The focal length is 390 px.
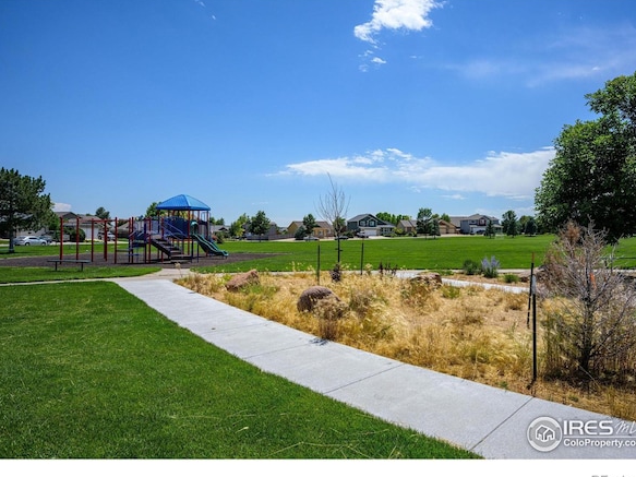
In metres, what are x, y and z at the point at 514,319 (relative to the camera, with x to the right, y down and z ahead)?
(4.22, 1.74, 8.47)

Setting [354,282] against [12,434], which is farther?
[354,282]

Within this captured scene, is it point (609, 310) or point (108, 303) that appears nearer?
point (609, 310)

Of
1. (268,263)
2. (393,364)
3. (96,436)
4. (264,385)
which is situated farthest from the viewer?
(268,263)

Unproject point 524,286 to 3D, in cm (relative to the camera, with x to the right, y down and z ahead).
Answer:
(701, 164, 1340)

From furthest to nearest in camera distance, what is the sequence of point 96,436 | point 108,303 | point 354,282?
1. point 354,282
2. point 108,303
3. point 96,436

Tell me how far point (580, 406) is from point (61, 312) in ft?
32.0

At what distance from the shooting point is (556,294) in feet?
21.9

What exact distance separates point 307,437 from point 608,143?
15.6m

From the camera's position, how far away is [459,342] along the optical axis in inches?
251

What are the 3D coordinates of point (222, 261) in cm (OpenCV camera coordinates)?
(-638, 153, 2579)

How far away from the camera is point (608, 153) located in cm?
1424

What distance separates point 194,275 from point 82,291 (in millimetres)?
3814

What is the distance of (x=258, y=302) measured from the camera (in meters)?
9.64

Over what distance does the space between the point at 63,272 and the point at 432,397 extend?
59.6 ft

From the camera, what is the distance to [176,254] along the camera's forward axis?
26.3 meters

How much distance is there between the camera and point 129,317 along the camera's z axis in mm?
8386

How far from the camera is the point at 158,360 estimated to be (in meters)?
5.55

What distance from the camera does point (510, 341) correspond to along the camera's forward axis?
5.97 metres

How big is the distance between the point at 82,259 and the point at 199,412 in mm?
26626

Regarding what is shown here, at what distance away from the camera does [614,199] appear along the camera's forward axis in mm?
13532

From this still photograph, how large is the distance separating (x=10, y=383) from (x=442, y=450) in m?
4.94

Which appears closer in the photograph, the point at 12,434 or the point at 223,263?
the point at 12,434
